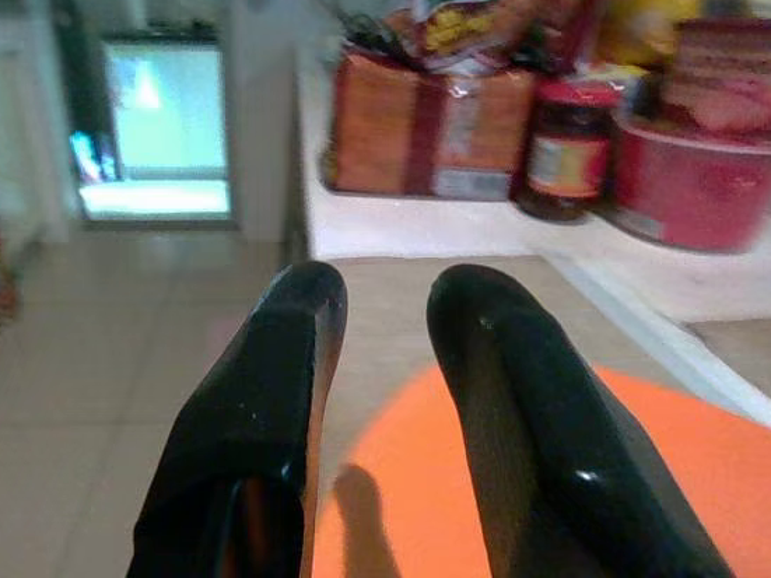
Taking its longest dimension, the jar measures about 4.5 inches.
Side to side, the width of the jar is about 2.4 inches.
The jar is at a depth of 17.4 inches.
